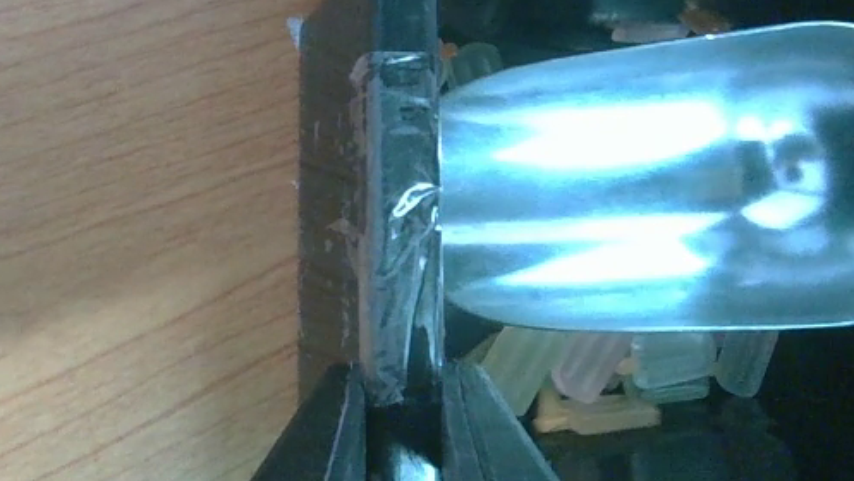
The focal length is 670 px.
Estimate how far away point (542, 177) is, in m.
0.13
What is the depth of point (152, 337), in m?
0.14
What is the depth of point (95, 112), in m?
0.14
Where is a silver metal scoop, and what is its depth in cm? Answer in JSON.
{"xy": [760, 177], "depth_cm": 13.6}
